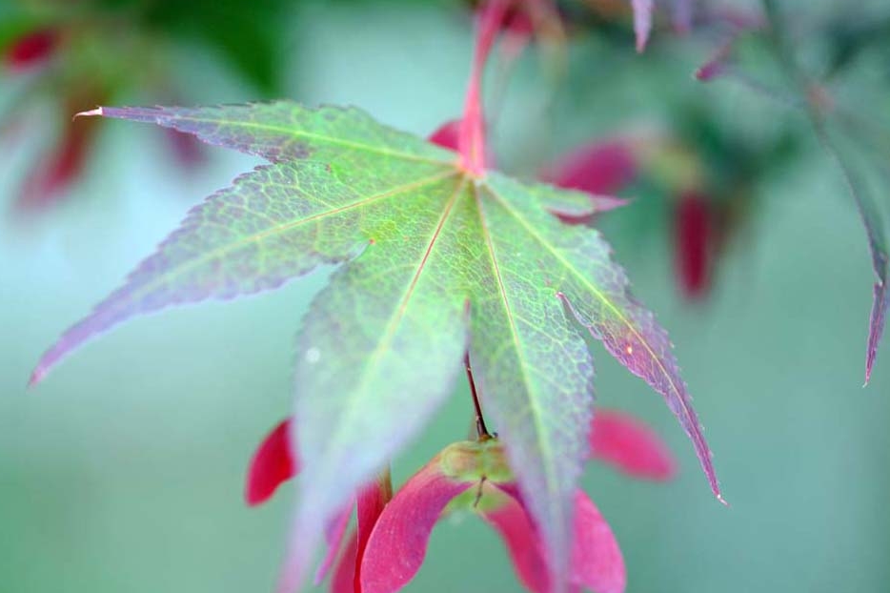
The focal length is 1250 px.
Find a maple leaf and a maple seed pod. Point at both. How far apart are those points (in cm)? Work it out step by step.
Maple leaf: pixel (401, 301), depth ~ 9.8 cm
Maple seed pod: pixel (475, 461), depth ~ 10.7 cm
Difference in the image plane ~ 1.5 cm
Depth difference = 10.7 - 9.8 = 0.9 cm
Total distance = sqrt(difference in the image plane**2 + depth difference**2) = sqrt(1.5**2 + 0.9**2) = 1.7 cm
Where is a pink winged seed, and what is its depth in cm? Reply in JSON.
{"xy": [405, 533], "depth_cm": 10.3}
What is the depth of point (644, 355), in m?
0.10
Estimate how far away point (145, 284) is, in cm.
9.2
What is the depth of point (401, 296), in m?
0.10
